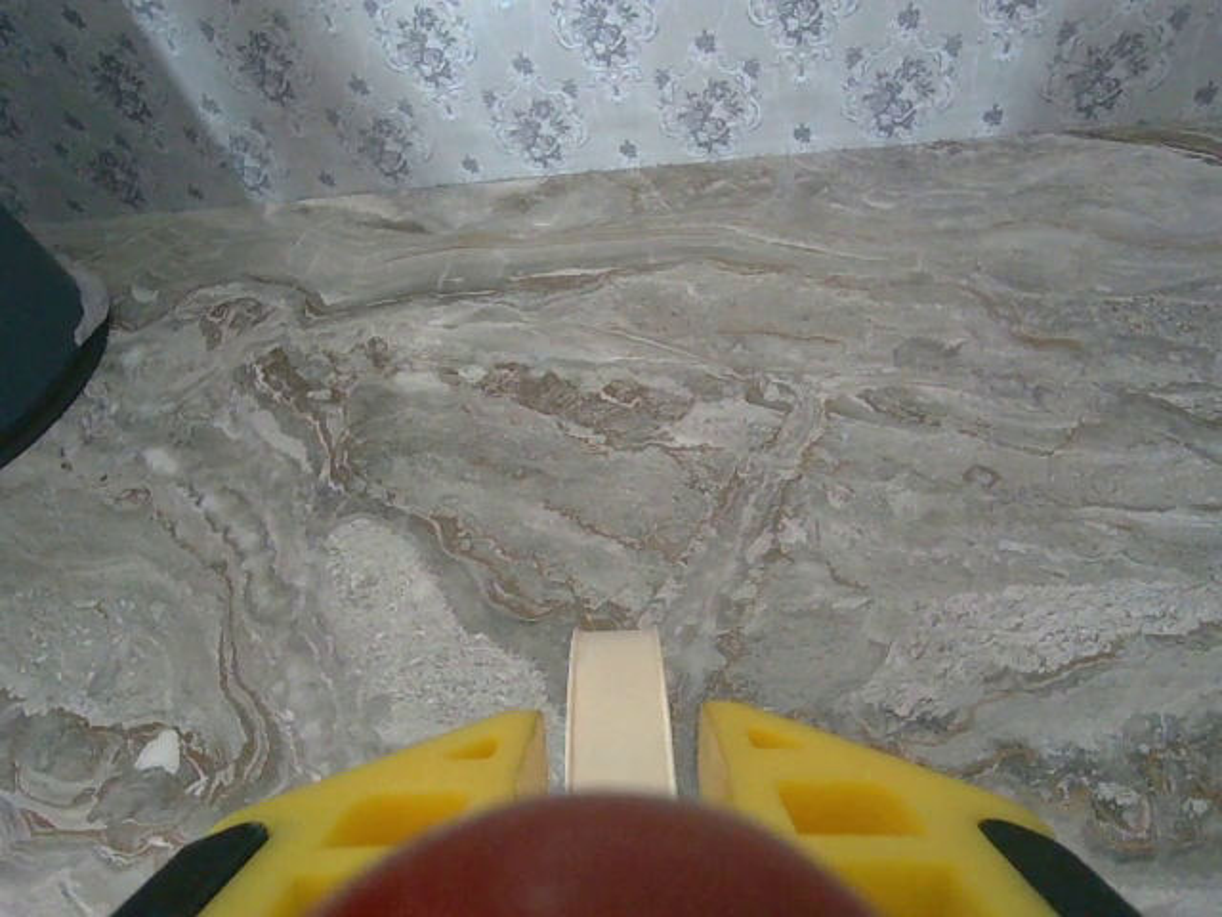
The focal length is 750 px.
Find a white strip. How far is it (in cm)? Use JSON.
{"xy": [617, 736], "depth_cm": 15.5}
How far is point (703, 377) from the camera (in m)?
0.392
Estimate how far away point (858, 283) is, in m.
0.414
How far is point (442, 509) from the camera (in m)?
0.370
